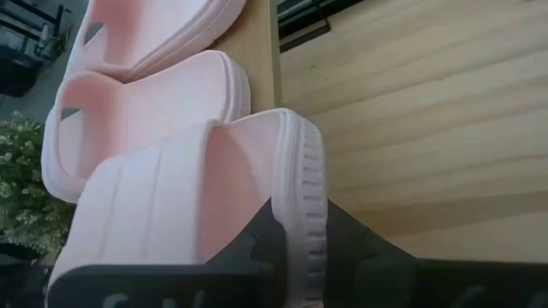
range to the spot at (485, 60) - 251 mm
the spot at (231, 103) observed depth - 174 mm
the spot at (53, 14) camera depth - 3745 mm
the spot at (53, 14) ↔ the spot at (81, 50) distance - 4836 mm
distance camera to the spot at (401, 36) - 301 mm
the spot at (81, 50) z distance from camera - 249 mm
camera-to-spot at (519, 258) distance - 209 mm
